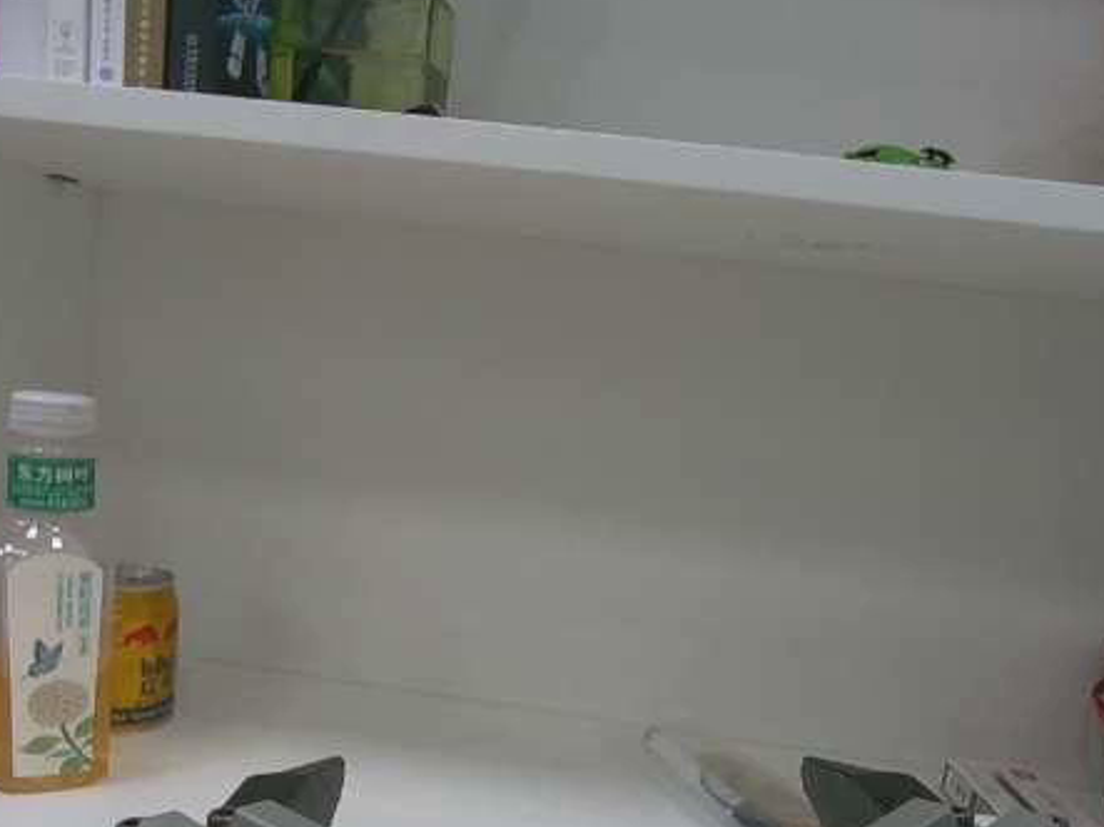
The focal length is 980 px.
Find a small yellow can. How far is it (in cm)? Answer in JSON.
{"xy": [148, 594], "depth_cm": 57.9}
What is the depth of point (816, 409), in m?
0.650
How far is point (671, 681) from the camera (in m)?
0.696
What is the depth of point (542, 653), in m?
0.702
